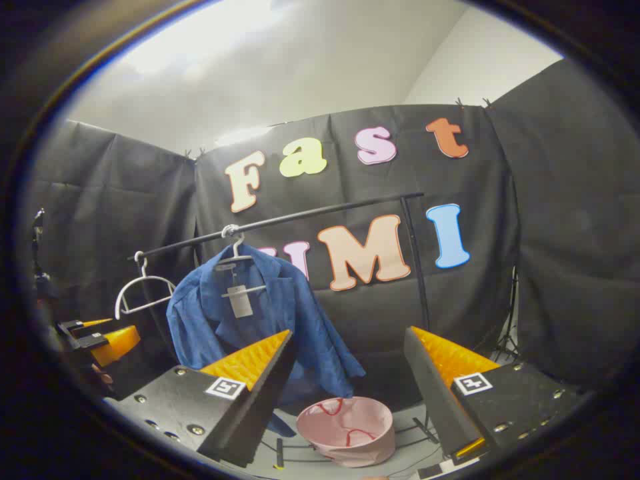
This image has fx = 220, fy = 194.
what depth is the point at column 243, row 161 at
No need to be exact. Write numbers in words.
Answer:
One hundred eleven centimetres.
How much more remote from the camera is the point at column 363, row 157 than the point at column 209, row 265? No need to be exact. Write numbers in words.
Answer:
Forty-nine centimetres.
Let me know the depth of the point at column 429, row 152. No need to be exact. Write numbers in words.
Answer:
Eighty-five centimetres.
